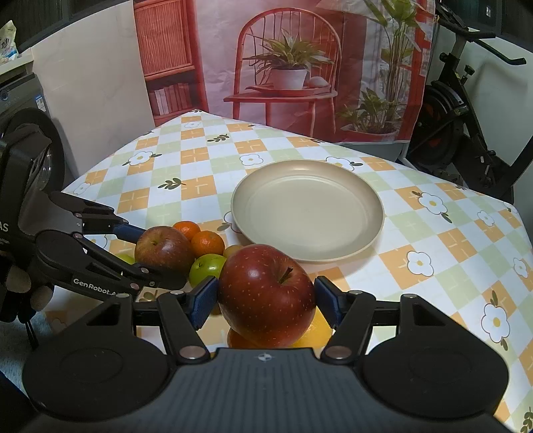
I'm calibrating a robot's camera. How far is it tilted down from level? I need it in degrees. 43 degrees
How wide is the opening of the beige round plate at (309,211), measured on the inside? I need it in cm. 17.8 centimeters
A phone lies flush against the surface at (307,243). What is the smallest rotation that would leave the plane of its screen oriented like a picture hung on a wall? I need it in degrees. 90 degrees
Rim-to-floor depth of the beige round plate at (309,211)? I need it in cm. 2.0 centimeters
